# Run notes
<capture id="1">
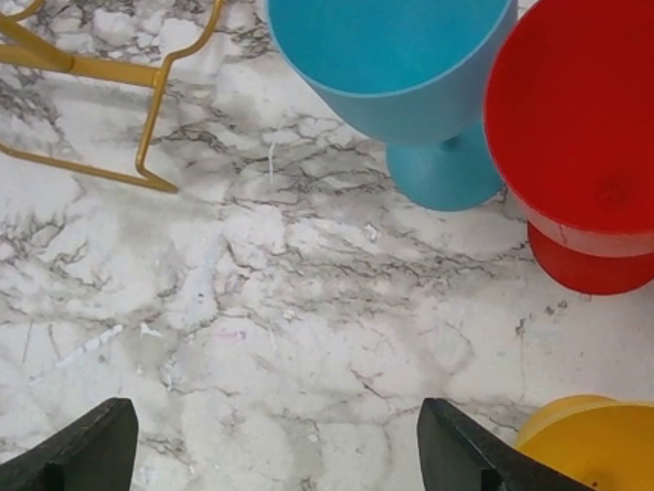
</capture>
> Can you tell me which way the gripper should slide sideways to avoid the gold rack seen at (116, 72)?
right
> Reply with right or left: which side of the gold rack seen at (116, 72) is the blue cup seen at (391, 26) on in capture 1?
right
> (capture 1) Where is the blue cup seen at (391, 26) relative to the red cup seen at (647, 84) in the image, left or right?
left
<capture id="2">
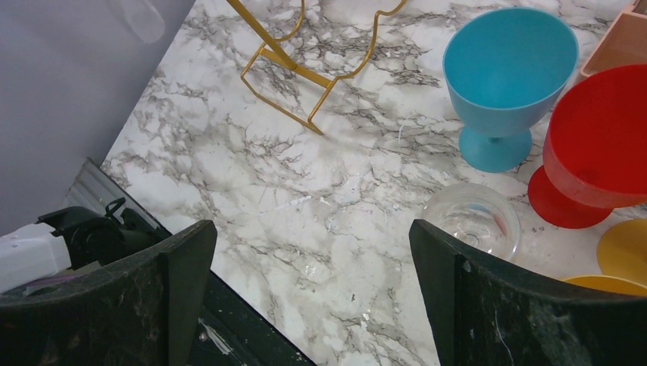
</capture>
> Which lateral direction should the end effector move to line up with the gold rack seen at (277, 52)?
left
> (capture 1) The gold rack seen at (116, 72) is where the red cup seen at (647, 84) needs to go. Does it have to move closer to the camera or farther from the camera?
farther
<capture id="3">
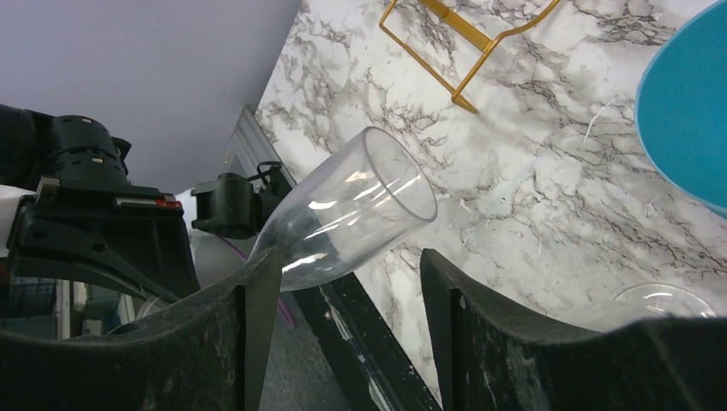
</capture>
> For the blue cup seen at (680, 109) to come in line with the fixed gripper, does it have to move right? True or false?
false
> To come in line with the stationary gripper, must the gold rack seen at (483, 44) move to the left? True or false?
true
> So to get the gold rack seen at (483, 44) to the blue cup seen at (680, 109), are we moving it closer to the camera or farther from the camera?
closer
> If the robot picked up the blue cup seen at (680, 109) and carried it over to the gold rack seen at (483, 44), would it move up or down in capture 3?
up
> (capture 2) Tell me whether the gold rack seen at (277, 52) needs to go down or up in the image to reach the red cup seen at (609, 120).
down
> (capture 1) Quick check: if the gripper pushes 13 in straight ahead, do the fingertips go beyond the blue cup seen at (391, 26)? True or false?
true
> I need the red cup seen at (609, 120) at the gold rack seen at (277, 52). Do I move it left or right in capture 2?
left
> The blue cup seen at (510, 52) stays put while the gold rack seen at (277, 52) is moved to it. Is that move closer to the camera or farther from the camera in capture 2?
closer
